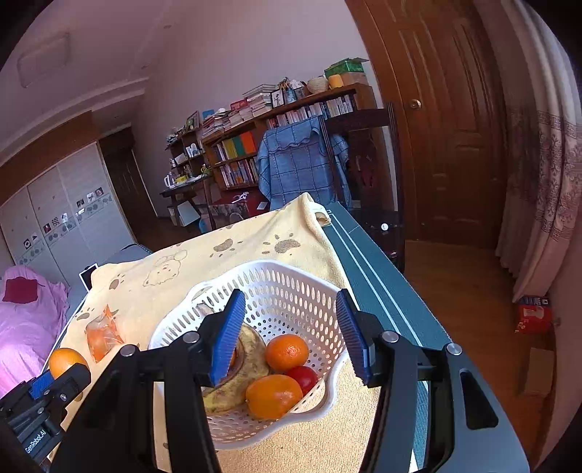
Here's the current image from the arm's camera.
Who is nearer to the camera, the banana at (x=240, y=389) or the spot at pixel (x=227, y=165)?
banana at (x=240, y=389)
In this picture, how far from the camera is the green table at (x=378, y=277)? Use cm.
28.5
Of the red fruit at (x=304, y=377) and the basket at (x=291, y=287), which has the smaller depth?
red fruit
